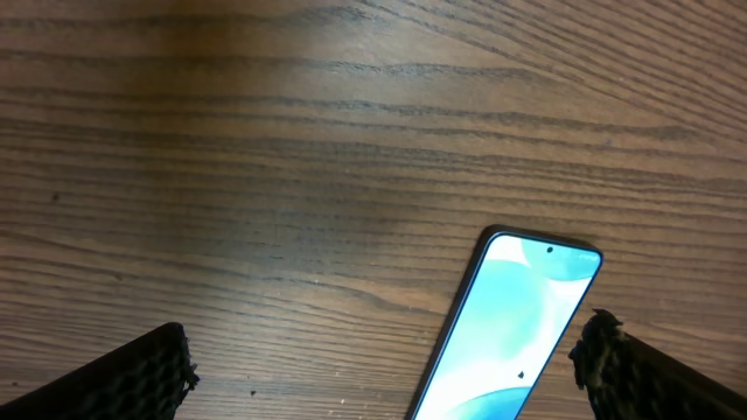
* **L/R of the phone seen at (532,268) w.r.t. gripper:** right
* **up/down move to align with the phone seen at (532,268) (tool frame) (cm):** 5 down
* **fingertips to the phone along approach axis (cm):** 10
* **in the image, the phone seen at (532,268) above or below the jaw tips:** above
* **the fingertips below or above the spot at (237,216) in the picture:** below
